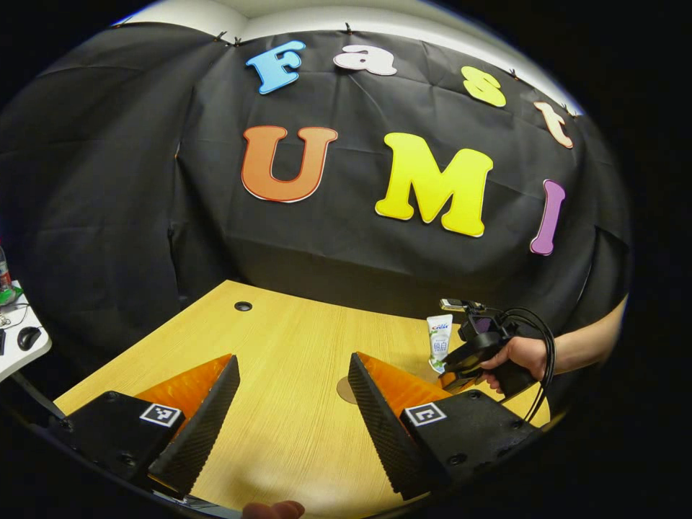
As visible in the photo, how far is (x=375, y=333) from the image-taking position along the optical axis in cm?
62.8

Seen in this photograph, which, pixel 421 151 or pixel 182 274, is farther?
pixel 182 274

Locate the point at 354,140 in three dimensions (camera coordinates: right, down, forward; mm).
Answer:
(42, -404, 610)

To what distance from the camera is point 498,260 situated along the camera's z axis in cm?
66.4

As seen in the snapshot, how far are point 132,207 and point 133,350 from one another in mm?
513

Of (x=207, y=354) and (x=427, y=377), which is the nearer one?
(x=207, y=354)

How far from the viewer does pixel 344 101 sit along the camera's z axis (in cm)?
57.6

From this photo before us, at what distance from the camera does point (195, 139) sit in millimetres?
570

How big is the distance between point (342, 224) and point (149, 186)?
2.169ft

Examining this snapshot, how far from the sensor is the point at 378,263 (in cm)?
70.0

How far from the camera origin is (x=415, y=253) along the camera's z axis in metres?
0.685

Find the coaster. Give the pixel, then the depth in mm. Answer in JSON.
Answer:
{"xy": [343, 390], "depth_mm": 396}

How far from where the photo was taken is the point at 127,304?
521 mm

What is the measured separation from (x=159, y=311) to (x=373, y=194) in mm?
932

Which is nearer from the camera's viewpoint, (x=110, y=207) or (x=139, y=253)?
(x=110, y=207)

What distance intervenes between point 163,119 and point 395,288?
1028 mm

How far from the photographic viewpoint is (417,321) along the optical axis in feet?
2.428

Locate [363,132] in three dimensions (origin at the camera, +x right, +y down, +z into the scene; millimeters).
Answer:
(73, -434, 602)

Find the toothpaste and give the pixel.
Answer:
(439, 337)
